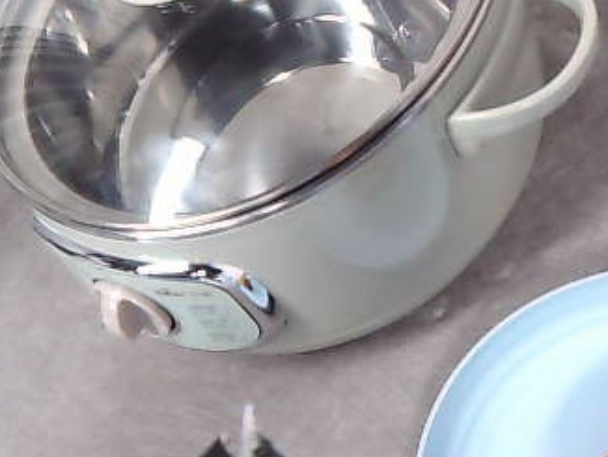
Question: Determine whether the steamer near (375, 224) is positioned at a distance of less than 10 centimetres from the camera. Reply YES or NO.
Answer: NO.

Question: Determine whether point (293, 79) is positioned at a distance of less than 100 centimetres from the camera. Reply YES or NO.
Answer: YES.

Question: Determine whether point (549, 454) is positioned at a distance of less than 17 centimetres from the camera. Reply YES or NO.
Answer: NO.

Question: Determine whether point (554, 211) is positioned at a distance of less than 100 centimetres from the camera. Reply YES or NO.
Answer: YES.

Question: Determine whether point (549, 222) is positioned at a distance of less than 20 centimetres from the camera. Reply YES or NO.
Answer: NO.

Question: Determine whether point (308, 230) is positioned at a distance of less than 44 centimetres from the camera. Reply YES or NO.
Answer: YES.

